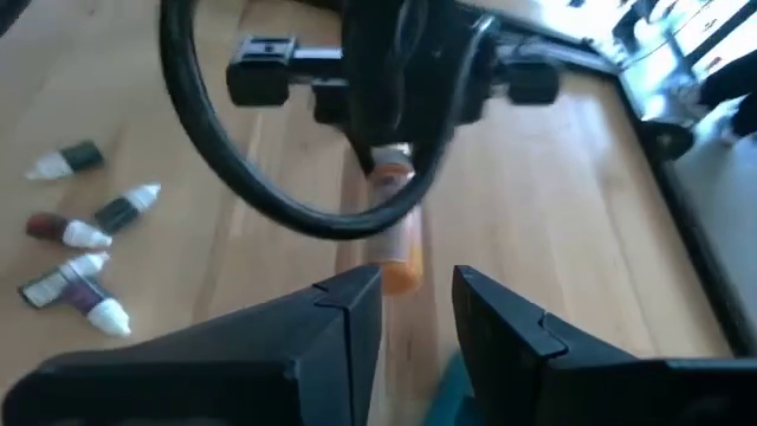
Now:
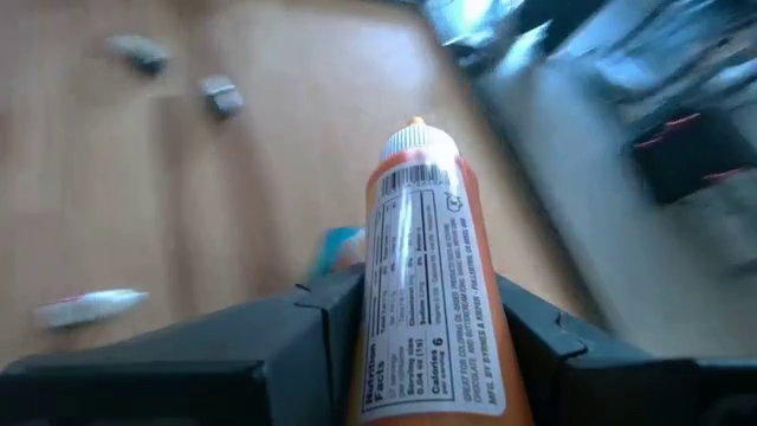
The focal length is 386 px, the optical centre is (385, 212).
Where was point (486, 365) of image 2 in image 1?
moved
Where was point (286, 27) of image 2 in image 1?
hidden
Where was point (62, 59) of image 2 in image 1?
[286, 107]
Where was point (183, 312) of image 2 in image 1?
hidden
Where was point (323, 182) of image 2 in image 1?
[485, 252]
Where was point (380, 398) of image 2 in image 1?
moved
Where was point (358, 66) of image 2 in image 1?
[538, 134]
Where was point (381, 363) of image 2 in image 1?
moved
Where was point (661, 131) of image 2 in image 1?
out of view
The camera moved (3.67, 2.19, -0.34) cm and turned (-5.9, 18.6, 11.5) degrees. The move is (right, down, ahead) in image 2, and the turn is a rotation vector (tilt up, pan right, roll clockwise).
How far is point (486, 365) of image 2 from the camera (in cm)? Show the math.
Match in image 1: it moved, so can't triangulate
Depth ≈ 6.8 cm
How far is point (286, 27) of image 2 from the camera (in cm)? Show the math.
Match in image 1: hidden, so can't triangulate
Depth ≈ 46.6 cm
